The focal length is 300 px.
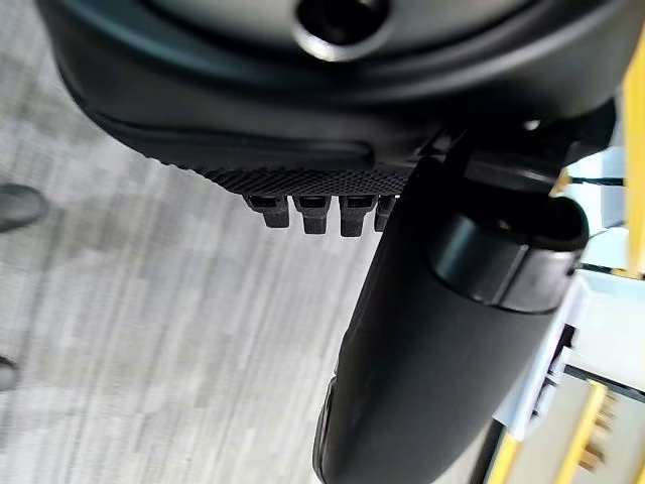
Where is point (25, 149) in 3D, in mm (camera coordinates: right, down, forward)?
(-456, -154, 436)

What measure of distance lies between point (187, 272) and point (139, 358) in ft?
0.62

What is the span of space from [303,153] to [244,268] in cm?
69.1

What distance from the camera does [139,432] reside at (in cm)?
64.0

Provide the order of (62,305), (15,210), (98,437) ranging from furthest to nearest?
1. (98,437)
2. (62,305)
3. (15,210)

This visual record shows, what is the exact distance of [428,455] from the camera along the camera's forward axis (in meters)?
0.07

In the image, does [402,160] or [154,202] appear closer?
[402,160]

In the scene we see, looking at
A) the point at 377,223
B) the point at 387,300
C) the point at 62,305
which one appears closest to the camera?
the point at 387,300

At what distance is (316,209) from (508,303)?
0.401ft

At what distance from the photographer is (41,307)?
49.1 centimetres

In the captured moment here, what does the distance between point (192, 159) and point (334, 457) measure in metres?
0.08

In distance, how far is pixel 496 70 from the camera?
4.5 cm

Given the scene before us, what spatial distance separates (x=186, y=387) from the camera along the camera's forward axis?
0.69 metres

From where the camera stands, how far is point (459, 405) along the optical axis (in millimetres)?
64

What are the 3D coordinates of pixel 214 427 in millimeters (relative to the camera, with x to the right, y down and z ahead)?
(-313, 428, 766)

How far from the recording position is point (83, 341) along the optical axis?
0.54 metres

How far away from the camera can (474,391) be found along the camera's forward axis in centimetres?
6.2

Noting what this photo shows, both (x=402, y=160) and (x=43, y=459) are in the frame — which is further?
(x=43, y=459)

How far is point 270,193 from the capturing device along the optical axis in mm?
101

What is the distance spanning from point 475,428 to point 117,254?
63.9 centimetres

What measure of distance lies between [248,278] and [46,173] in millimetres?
397

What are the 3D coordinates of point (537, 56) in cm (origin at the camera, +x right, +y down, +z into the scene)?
(2.9, -2.9, 4.4)

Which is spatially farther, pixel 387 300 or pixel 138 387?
pixel 138 387
